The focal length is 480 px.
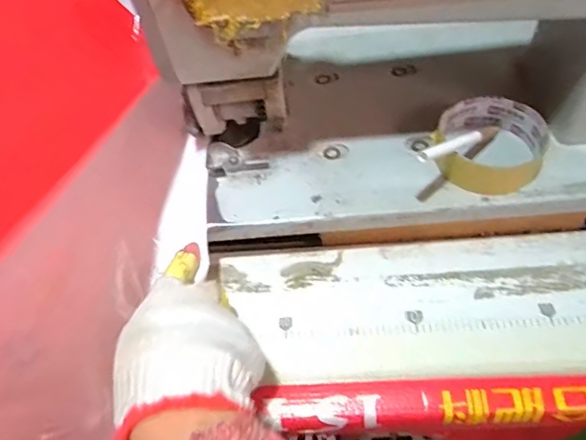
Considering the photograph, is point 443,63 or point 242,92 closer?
point 242,92

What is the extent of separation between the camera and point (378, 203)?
374 millimetres

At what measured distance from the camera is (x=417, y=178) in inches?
15.11

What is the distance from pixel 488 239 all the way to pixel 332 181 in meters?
0.144

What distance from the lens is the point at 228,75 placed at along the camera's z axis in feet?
1.124

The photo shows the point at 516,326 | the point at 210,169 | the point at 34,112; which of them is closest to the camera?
the point at 34,112

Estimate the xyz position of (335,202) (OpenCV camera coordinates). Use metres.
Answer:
(0.034, -0.014, 0.376)

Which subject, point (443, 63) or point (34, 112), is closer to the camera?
point (34, 112)

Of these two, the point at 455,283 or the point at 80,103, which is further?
the point at 455,283

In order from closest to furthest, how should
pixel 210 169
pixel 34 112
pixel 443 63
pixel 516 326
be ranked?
pixel 34 112 → pixel 516 326 → pixel 210 169 → pixel 443 63

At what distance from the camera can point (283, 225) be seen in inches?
14.75

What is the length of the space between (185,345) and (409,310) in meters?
0.186

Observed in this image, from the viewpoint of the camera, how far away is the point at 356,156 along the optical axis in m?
0.402

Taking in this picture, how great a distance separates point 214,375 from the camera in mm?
267

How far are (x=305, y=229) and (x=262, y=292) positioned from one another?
0.066 metres

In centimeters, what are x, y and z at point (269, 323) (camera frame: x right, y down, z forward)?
(-1.9, 8.2, 37.9)

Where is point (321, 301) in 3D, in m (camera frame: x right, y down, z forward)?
(0.023, 0.066, 0.386)

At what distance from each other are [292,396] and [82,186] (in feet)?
0.709

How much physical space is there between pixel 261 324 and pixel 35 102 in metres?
0.227

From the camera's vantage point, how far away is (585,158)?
37.9 centimetres

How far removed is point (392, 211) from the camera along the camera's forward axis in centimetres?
36.9

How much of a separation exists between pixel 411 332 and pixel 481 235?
0.113 meters

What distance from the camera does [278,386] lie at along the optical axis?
34.5cm
